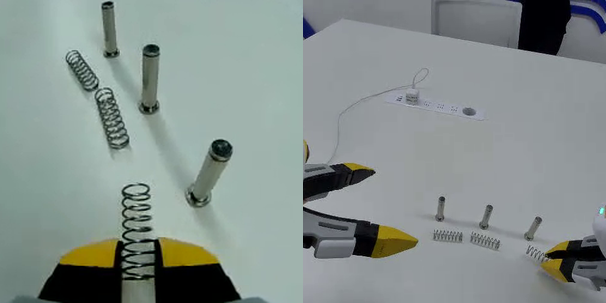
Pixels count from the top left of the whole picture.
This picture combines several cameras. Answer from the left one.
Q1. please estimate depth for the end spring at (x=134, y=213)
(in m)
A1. 0.158

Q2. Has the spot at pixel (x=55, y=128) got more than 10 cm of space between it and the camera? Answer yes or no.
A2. yes

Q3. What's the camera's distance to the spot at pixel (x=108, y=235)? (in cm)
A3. 15.0

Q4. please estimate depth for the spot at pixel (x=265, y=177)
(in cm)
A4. 17.5

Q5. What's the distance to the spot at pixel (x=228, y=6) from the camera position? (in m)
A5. 0.327

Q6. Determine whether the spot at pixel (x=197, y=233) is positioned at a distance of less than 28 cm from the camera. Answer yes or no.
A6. yes

